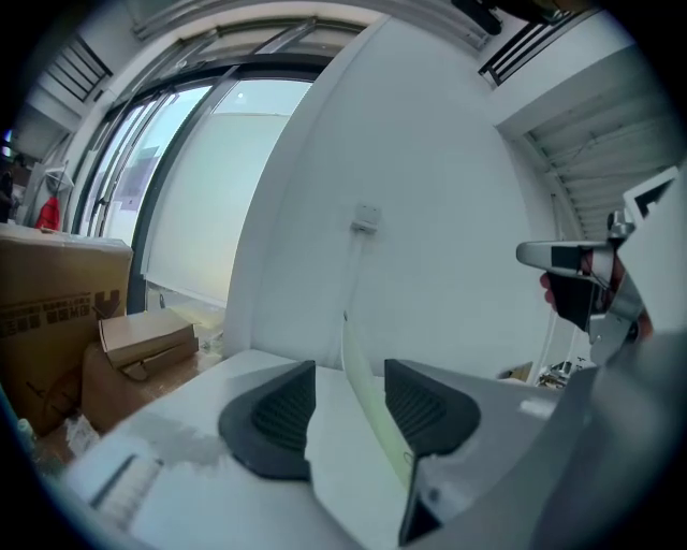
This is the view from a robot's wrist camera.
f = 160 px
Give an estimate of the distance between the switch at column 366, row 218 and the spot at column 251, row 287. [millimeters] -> Roughly 412 mm.
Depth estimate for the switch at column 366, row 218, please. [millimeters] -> Roughly 492 mm.
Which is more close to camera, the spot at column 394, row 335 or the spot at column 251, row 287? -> The spot at column 251, row 287.
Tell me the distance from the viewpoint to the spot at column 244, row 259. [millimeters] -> Roughly 434 mm.
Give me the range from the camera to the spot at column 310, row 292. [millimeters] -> Roughly 495 mm.
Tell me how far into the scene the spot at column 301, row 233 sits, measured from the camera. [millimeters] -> Roughly 486 mm.
